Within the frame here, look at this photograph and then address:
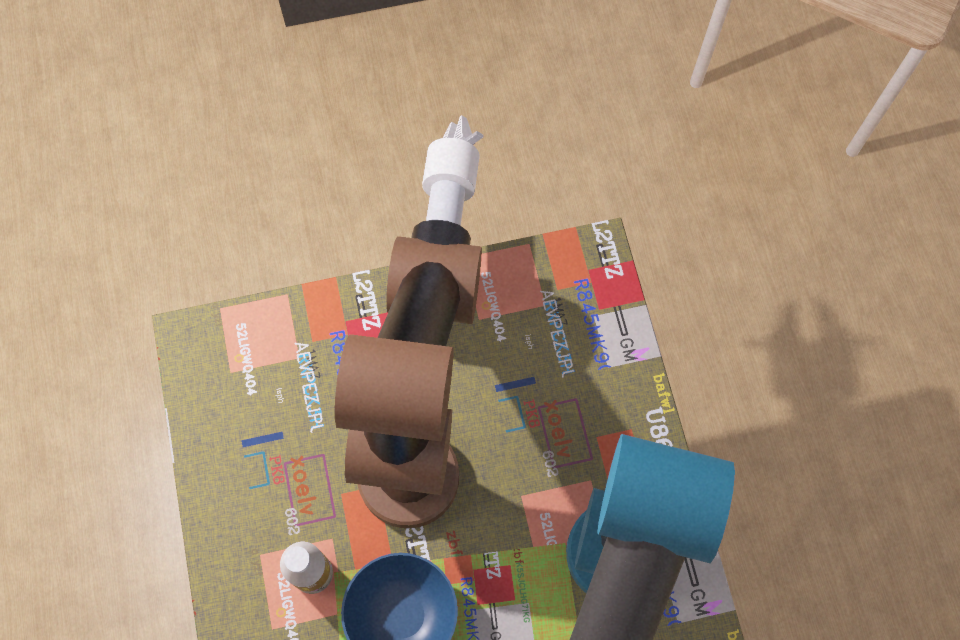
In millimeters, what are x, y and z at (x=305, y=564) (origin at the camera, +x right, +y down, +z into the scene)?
(-210, 294, 1381)

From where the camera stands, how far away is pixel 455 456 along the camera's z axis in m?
1.535

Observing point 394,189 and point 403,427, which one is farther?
point 394,189

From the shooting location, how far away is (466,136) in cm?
159.5

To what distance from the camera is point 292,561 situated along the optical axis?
138.2 cm

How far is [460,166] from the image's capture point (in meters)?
1.564

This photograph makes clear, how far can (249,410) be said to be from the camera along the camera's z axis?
1.587 m

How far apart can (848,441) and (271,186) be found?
1342 mm

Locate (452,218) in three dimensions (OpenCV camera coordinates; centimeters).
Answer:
(-3.7, -13.6, 154.2)

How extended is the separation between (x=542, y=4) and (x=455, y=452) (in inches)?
57.57

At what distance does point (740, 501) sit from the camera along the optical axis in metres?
2.309

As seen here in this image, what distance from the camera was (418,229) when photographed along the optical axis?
5.007 feet

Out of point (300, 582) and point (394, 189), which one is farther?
point (394, 189)

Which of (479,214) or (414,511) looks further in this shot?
(479,214)

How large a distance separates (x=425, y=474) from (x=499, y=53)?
1.547 metres

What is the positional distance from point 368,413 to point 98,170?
5.218 ft

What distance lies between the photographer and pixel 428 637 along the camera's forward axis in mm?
1478
